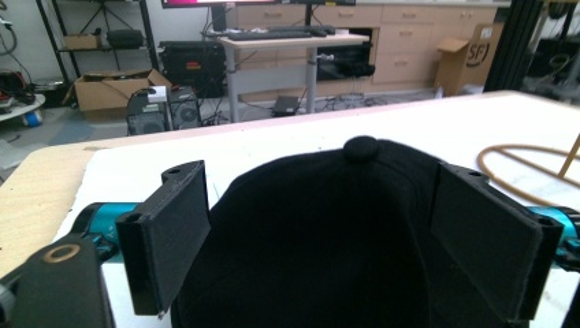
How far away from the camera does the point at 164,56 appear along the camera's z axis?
256.9cm

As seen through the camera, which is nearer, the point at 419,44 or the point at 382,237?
the point at 382,237

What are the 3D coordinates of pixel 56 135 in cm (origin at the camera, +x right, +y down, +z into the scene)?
(-159.9, -19.1, 201.8)

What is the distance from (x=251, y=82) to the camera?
1931mm

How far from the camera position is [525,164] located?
35.4cm

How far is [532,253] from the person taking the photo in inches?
2.48

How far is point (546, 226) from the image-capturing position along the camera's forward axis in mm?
62

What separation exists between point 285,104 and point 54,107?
1.97 metres

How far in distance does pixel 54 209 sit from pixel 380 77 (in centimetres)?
305.1

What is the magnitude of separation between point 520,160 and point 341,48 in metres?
2.62

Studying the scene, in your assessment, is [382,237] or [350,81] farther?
[350,81]

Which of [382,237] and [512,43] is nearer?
[382,237]

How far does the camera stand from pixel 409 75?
10.024 feet

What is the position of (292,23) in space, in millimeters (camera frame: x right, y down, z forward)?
(16, -1184, 2502)

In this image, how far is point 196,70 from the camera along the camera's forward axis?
8.752ft

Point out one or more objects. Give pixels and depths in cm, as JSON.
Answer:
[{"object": "cap", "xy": [328, 231], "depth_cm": 13.1}]

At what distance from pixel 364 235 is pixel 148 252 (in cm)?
8.7

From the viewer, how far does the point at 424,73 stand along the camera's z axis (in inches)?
121.64
